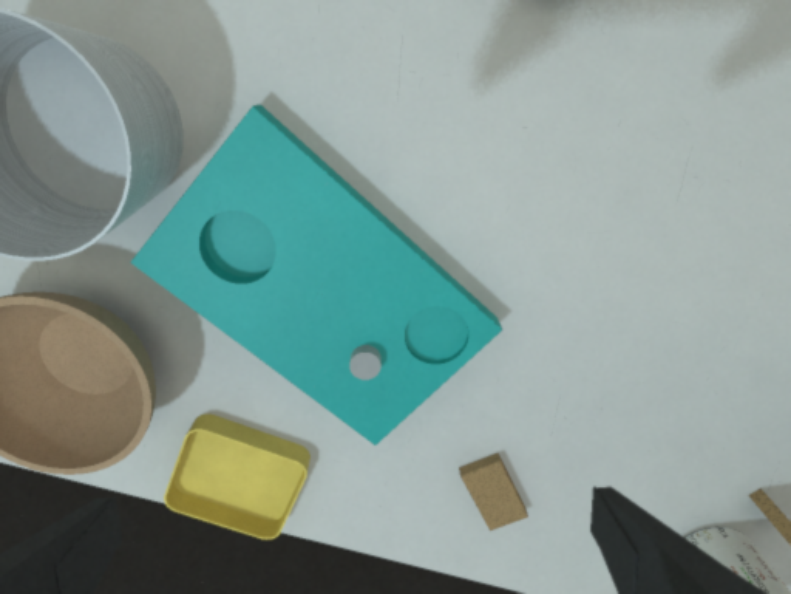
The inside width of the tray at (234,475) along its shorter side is 7.8 cm.
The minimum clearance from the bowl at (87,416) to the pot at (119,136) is 3.7 cm.
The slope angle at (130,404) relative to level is 53 deg.
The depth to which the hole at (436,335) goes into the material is 0.6 cm.
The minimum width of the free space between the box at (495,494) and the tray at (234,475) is 11.6 cm.
